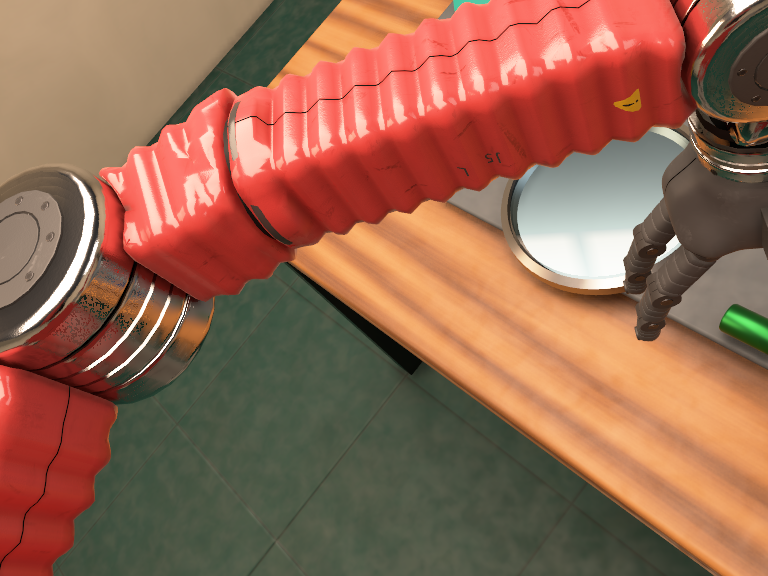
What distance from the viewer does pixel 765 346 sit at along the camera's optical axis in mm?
555

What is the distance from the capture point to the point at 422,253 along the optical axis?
784mm

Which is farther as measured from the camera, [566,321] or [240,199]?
[566,321]

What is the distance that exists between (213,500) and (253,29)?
64.30 inches

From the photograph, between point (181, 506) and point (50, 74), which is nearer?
point (181, 506)

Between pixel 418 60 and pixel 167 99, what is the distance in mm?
2317

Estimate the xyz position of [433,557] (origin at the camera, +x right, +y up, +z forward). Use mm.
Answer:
(96, -524, 1374)

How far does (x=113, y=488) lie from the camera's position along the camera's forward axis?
5.903ft

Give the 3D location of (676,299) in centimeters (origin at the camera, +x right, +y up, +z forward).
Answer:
(17.7, -0.7, 42.8)

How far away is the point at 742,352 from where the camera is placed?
1.901ft

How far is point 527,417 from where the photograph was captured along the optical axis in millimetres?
648

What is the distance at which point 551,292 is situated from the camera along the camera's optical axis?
695 millimetres

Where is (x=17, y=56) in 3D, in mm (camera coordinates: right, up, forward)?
(-1061, 670, 2046)

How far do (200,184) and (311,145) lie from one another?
5.3 cm

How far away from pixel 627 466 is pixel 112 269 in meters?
0.46

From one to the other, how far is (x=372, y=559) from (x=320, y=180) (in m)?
1.27

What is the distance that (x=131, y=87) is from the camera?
2.31m

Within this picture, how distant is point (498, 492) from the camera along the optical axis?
137.8cm

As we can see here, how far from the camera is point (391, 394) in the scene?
5.181 ft

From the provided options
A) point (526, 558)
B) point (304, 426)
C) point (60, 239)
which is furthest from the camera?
point (304, 426)

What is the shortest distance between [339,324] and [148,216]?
1426mm

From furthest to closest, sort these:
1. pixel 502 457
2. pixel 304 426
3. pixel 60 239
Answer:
pixel 304 426, pixel 502 457, pixel 60 239

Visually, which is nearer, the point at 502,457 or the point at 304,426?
the point at 502,457
